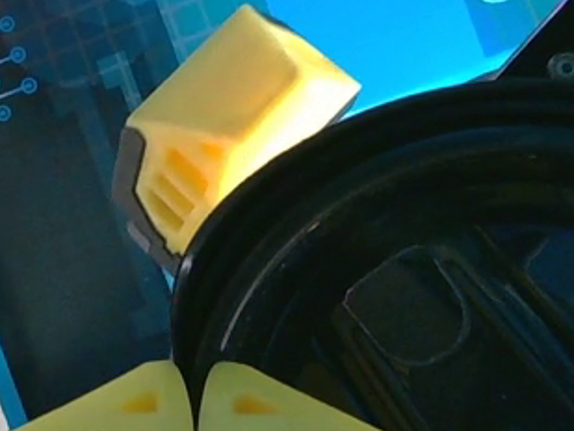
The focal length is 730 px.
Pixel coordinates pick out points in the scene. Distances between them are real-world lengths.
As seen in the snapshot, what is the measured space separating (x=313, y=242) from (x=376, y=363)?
0.019 metres

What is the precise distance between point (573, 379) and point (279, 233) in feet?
0.129

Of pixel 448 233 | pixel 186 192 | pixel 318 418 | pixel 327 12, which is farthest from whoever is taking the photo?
pixel 327 12

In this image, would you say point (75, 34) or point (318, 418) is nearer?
point (318, 418)

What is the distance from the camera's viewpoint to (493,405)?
0.316ft

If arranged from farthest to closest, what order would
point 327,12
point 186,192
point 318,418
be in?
point 327,12 > point 186,192 > point 318,418

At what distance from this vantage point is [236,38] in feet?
0.442

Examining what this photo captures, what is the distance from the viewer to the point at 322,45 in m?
0.760

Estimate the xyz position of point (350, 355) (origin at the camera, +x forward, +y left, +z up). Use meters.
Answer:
(0.101, -0.008, -0.018)

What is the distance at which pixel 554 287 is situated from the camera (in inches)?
3.80

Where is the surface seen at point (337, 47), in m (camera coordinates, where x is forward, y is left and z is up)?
(0.760, -0.052, 0.177)

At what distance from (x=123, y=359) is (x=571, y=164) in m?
0.766

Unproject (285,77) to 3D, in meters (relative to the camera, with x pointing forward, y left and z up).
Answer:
(0.123, 0.000, 0.024)

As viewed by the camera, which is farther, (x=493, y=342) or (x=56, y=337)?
(x=56, y=337)

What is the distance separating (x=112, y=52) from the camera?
76.2cm

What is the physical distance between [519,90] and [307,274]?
0.114 ft

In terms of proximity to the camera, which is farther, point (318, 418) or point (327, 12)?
point (327, 12)

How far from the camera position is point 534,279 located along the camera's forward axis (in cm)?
9.7

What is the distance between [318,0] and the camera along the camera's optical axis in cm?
75.5

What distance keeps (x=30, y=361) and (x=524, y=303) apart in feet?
2.596

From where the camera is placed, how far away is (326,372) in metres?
0.101

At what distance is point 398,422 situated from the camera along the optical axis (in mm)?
98
